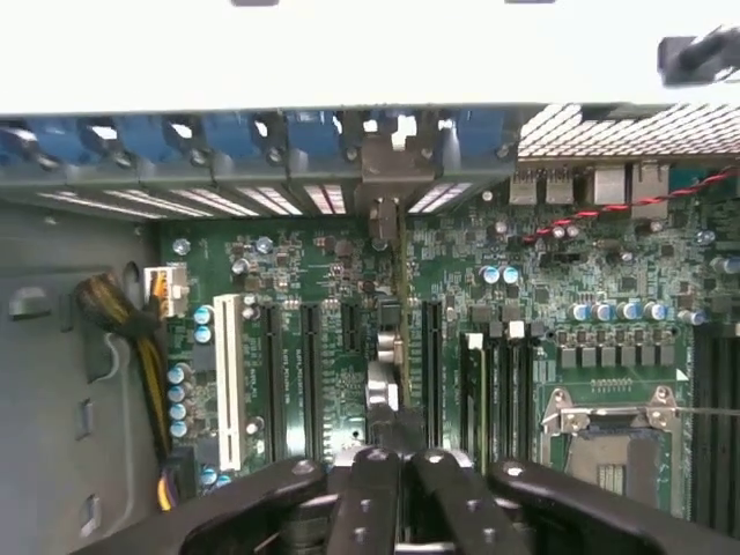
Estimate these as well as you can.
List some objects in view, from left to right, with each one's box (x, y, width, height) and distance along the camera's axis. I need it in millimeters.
- black and yellow cable: [75, 274, 96, 188]; 161 mm
- green computer motherboard: [162, 188, 578, 329]; 235 mm
- red and black wire: [524, 168, 214, 75]; 193 mm

